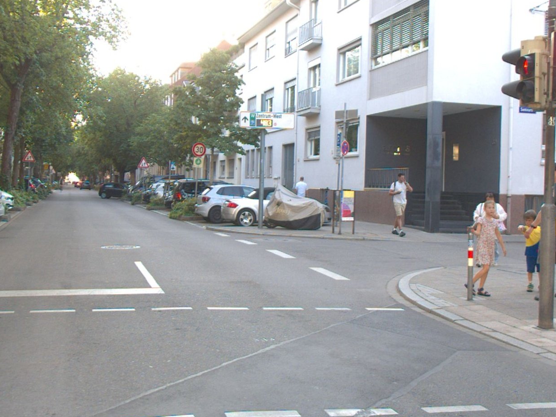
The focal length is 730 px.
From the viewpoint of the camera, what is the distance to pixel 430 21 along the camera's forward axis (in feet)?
78.1

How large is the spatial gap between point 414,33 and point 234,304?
1865 centimetres

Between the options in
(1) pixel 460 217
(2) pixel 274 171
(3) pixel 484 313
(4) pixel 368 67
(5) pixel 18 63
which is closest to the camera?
(3) pixel 484 313

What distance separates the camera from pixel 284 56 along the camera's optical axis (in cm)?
4005

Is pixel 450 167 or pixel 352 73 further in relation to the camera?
pixel 352 73

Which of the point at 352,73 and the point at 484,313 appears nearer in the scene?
the point at 484,313

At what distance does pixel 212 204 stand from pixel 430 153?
852 cm

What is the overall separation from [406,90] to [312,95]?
8827mm

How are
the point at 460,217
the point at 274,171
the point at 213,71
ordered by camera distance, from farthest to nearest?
the point at 274,171, the point at 213,71, the point at 460,217

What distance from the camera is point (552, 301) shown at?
9900 millimetres

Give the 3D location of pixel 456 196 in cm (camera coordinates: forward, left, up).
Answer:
(2688, -652, 41)

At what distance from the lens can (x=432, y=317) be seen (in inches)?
351

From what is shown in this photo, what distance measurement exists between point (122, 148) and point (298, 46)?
28971 millimetres

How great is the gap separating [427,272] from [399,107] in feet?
46.2

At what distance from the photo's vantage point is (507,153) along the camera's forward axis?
24.3 metres

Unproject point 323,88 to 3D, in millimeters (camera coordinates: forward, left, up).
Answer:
(33694, -2098, 5289)

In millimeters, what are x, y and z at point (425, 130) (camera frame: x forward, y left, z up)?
(29310, -5910, 2981)

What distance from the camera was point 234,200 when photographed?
25500 mm

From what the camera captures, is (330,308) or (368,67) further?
(368,67)

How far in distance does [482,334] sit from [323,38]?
2722 centimetres

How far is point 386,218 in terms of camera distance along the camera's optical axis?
26900mm

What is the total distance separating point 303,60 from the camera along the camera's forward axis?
3649cm

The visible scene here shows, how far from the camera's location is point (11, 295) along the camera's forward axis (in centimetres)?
936
